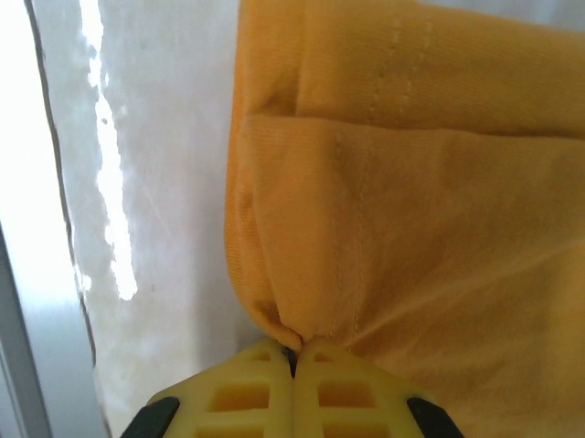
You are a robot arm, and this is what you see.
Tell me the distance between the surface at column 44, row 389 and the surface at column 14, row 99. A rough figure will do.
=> 7 centimetres.
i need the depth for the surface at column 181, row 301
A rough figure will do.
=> 9 centimetres.
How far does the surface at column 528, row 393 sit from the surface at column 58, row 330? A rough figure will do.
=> 13 centimetres.
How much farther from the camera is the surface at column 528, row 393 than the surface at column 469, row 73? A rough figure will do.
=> 3 centimetres.
